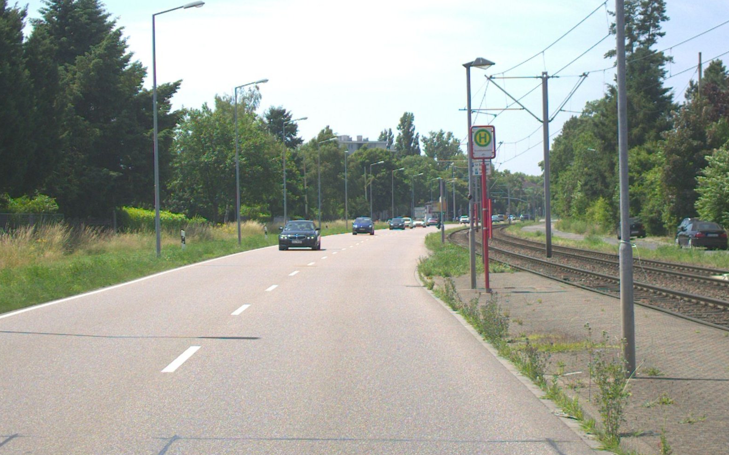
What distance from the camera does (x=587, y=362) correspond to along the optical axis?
1606cm

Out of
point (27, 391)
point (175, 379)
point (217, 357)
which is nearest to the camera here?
point (27, 391)

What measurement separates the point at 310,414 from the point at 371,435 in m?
1.22

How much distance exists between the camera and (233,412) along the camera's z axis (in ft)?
40.9

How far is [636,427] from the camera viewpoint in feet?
35.0

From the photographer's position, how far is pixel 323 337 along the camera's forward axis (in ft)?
66.8

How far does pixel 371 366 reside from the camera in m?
16.4

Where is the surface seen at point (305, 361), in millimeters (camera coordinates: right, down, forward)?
(-628, 1415, 16925)

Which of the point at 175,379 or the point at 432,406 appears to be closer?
the point at 432,406

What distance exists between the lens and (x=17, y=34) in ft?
194

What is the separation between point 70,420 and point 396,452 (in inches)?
111

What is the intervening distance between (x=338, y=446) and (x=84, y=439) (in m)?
1.78

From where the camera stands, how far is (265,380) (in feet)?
49.1

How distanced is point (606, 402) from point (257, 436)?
3.10 metres

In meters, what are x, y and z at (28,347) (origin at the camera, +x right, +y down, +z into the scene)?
(-3.91, 1.38, 18.44)

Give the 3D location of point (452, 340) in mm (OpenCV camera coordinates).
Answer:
(1107, 1411, 19987)

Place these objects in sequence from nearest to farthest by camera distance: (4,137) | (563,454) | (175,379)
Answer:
(563,454), (175,379), (4,137)

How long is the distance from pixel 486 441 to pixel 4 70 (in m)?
48.4

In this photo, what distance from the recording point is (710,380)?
13.9 meters

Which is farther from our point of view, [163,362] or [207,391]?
[163,362]

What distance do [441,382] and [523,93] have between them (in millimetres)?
48811

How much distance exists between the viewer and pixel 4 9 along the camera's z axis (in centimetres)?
6424
